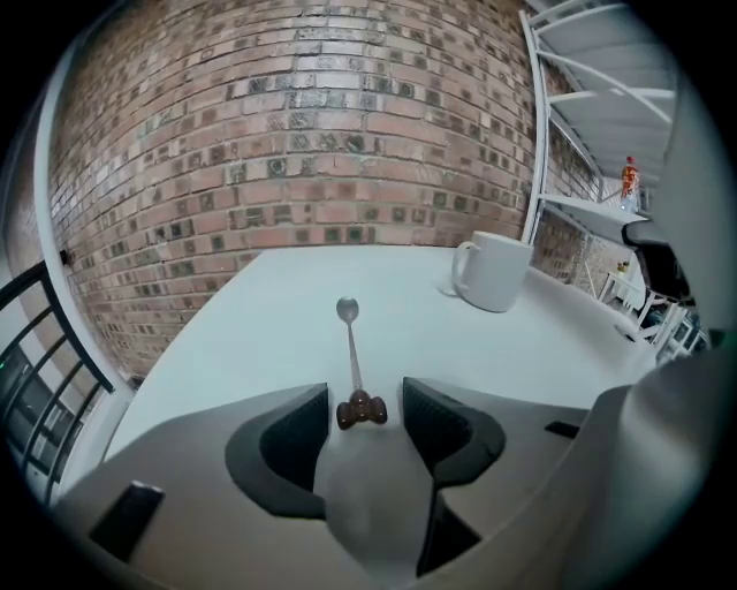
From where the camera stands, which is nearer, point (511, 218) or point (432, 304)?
point (432, 304)

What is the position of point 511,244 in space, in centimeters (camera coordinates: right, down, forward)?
(15.8, -5.4, 15.8)

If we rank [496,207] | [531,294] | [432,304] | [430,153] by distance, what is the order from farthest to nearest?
[496,207] → [430,153] → [531,294] → [432,304]

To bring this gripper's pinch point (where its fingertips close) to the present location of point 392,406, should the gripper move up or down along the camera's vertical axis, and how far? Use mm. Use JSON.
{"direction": "down", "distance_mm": 32}

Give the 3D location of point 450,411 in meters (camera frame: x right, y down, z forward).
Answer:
(0.037, 0.053, 0.065)

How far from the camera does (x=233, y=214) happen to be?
37.2cm

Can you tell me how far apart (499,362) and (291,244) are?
50.1 cm

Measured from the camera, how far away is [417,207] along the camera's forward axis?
467 millimetres

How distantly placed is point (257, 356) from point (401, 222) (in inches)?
18.66

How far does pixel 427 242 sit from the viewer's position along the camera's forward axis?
52.5 centimetres

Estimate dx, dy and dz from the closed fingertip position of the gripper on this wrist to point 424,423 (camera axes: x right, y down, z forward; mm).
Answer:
(24, 22, -26)

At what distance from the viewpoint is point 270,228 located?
414 millimetres

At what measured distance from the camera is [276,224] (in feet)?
1.356

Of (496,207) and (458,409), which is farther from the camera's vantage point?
(496,207)

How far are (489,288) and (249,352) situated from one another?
0.271m

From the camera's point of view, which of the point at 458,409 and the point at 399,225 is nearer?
the point at 458,409

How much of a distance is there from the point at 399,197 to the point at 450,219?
18.9 cm

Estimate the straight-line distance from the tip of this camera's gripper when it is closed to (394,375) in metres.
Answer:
0.025

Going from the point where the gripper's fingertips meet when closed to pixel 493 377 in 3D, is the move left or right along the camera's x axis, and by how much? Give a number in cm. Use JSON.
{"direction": "right", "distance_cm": 9.7}

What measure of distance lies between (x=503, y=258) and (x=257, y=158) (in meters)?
0.547

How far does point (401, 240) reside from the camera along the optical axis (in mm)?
506

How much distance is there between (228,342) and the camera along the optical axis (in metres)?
0.143

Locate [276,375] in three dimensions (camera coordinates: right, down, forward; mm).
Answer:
(-73, 65, 121)

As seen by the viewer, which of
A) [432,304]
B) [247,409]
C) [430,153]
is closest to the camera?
[247,409]

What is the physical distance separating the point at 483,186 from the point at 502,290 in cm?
49.9

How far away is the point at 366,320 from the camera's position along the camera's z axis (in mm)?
189

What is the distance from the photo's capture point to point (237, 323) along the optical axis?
6.65 inches
